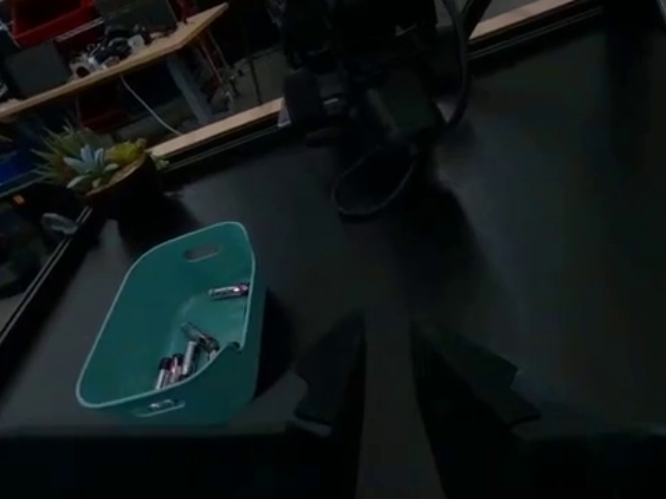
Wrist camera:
Q: Give me the depth of the spot at (565, 326). In cm, please. No need to be exact.
A: About 26 cm from the camera.
Q: Give me the depth of the spot at (190, 56). In cm, please. No need to be exact.
A: Close to 295 cm.
Q: How far does the spot at (279, 387) sit from the spot at (332, 187)? In cm, please. No need to be exact.
A: Looks like 41 cm.
Q: Which lies at the greater depth: the spot at (594, 167) or the spot at (332, 187)?
A: That's the spot at (332, 187).
Q: Order the spot at (512, 42) and the spot at (279, 387) by distance to the camera: which is closest?
A: The closer one is the spot at (279, 387).
Q: Give me the direct distance from the spot at (512, 42) to the spot at (658, 112). In cm, please. No need to be exact.
A: 24 cm
Q: Camera distance of the spot at (658, 112)? In cm, please. No need to be exact.
A: I'd estimate 37 cm.
Q: Please compute the straight-line distance between the spot at (565, 326) and the spot at (190, 56). In cm, please. No need to be exact.
A: Around 317 cm.
